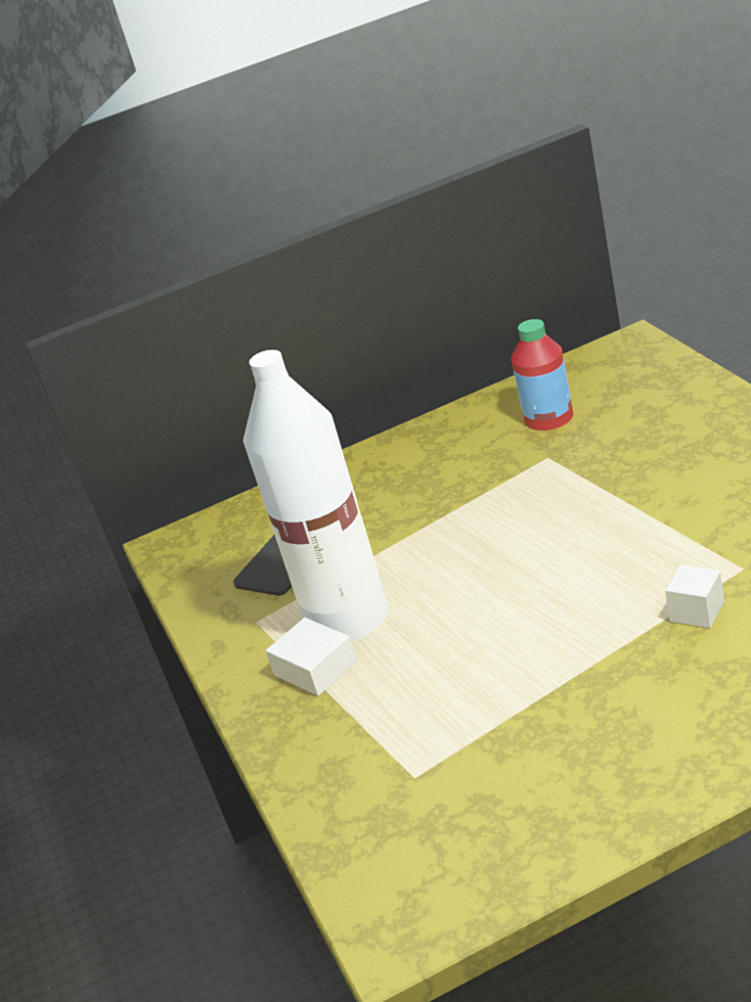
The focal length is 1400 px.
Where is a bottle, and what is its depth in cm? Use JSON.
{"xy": [541, 379], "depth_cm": 163.5}
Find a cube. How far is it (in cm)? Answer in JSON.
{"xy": [694, 596], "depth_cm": 130.2}
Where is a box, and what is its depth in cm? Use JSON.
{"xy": [311, 656], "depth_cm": 136.9}
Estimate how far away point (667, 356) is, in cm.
175.0
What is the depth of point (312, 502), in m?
1.336
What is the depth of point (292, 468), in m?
1.313
